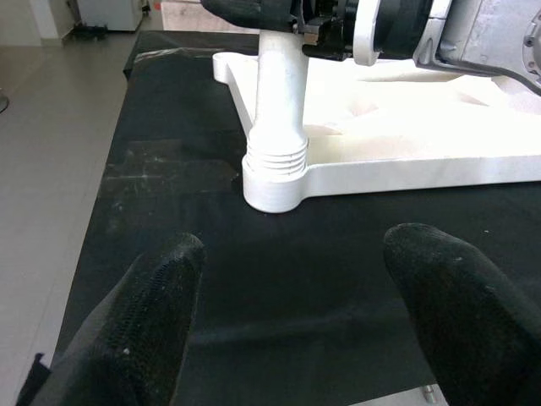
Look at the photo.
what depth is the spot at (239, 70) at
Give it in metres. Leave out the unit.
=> 0.496
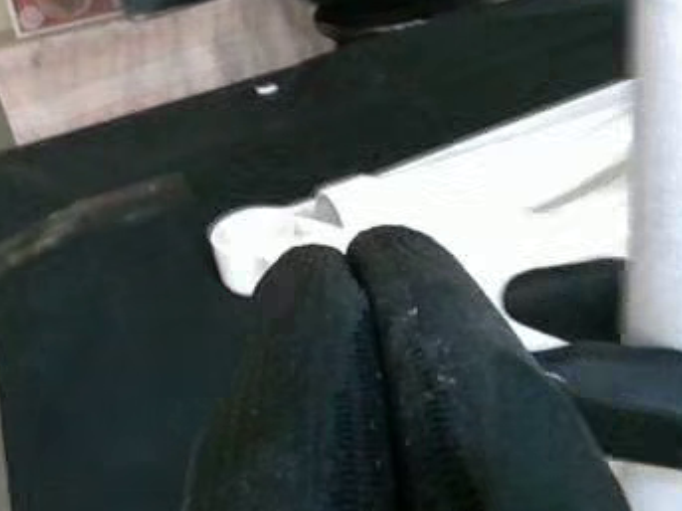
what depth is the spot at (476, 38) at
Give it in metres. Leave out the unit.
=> 0.863
